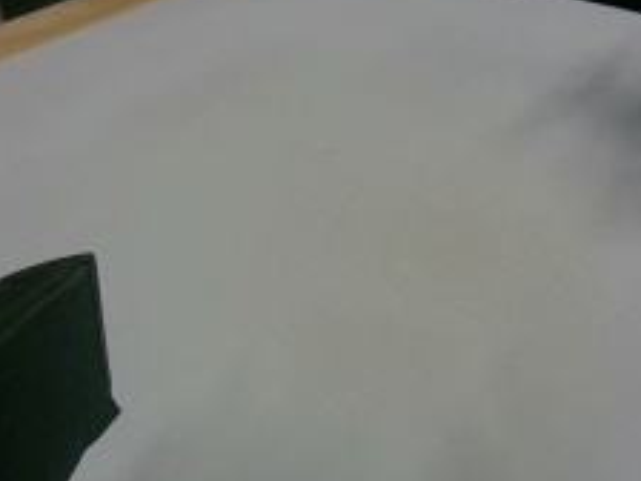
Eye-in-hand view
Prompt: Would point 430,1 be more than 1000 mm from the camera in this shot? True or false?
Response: False.

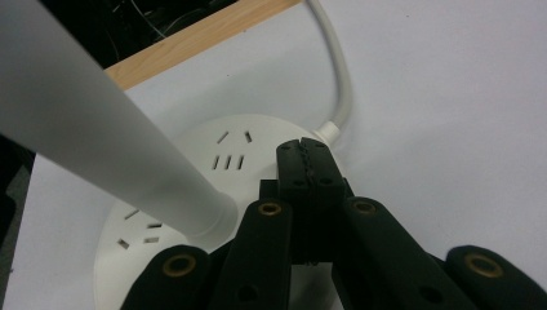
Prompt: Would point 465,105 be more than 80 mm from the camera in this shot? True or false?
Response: True.

